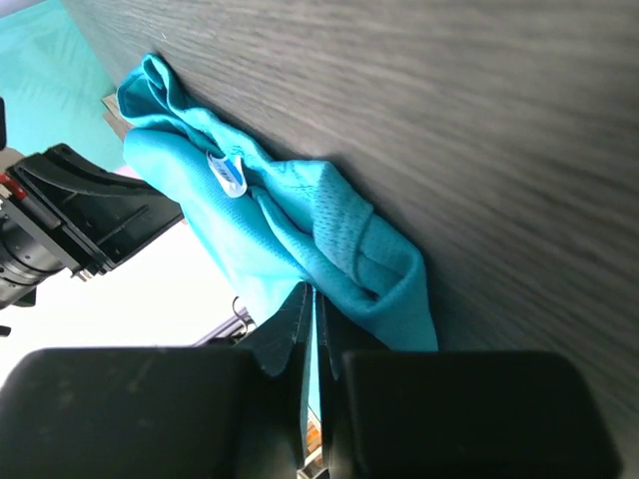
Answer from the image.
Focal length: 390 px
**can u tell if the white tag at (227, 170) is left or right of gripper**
Looks like left.

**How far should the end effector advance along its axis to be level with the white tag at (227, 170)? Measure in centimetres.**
The white tag at (227, 170): 3.7 centimetres.

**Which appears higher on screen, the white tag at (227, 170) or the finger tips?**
The white tag at (227, 170) is higher in the shot.

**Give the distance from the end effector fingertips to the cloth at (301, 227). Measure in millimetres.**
31 millimetres away.

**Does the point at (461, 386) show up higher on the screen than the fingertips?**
No.

